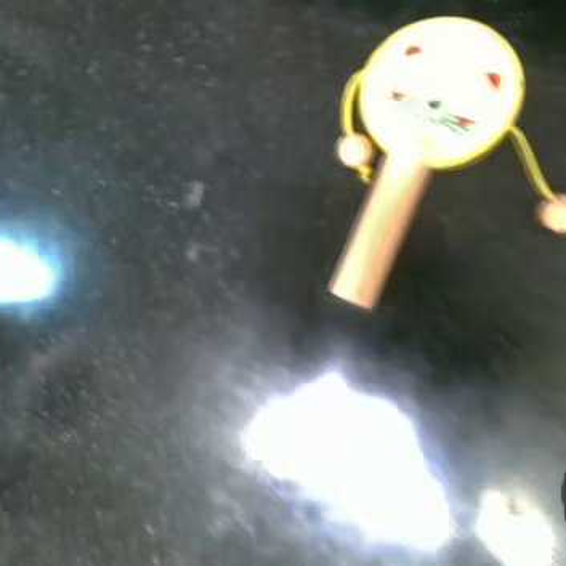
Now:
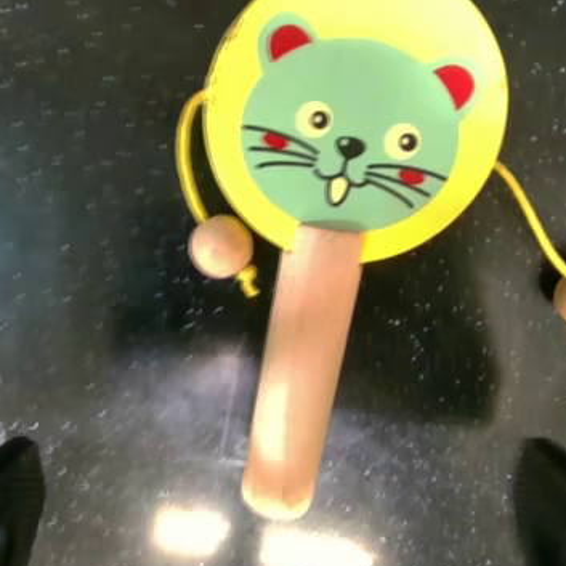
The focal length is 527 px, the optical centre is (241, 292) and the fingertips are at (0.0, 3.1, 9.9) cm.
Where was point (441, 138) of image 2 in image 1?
[484, 105]
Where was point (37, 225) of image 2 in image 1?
[259, 130]
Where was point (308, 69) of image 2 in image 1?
[422, 65]
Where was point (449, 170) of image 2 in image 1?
[485, 122]
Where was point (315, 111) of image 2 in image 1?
[421, 85]
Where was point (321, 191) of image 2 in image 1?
[417, 125]
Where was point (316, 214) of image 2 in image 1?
[410, 135]
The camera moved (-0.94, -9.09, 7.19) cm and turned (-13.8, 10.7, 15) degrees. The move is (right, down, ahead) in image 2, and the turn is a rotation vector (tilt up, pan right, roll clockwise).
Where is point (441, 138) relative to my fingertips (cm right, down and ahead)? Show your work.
Same point in image 1: (484, 105)
Lens distortion: small
Corrected for the turn = (484, 105) rotated by (13.8, -10.7, -15) degrees = (321, -87)
Parallax in y = -87 - 138 = -225 px
Pixels from centre = -87 - 292 = -379 px
Depth = (focal length · move down - pixels from centre · move ahead) / parallax = (527 · (-9.09) - (-379) · 7.19) / (-225) = (-4790.43 - (-2725.01)) / (-225) = -2065.42 / (-225) = 9.2 cm
Right of the camera = (x - centre x) · depth / focal length = (441 - 241) · 9.2 / 527 = 3.5 cm
Down from the camera = (y - centre y) · depth / focal length = (138 - 292) · 9.2 / 527 = -2.7 cm
From the fingertips = (right, down, depth) - fingertips = (3.5, -2.7, 9.2) - (0.0, 3.1, 9.9) = (3.5, -5.8, -0.7) cm
Between the fingers? no
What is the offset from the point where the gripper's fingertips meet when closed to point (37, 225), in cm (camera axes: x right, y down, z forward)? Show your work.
Same point in image 1: (259, 130)
Lens distortion: small
Corrected for the turn = (259, 130) rotated by (13.8, -10.7, -15) degrees = (90, -12)
Parallax in y = -12 - 225 = -237 px
Pixels from centre = -12 - 292 = -304 px
Depth = (focal length · move down - pixels from centre · move ahead) / parallax = (527 · (-9.09) - (-304) · 7.19) / (-237) = (-4790.43 - (-2185.76)) / (-237) = -2604.67 / (-237) = 11.0 cm
Right of the camera = (x - centre x) · depth / focal length = (37 - 241) · 11.0 / 527 = -4.3 cm
Down from the camera = (y - centre y) · depth / focal length = (225 - 292) · 11.0 / 527 = -1.4 cm
From the fingertips = (right, down, depth) - fingertips = (-4.3, -1.4, 11.0) - (0.0, 3.1, 9.9) = (-4.3, -4.5, 1.1) cm
Between the fingers? no
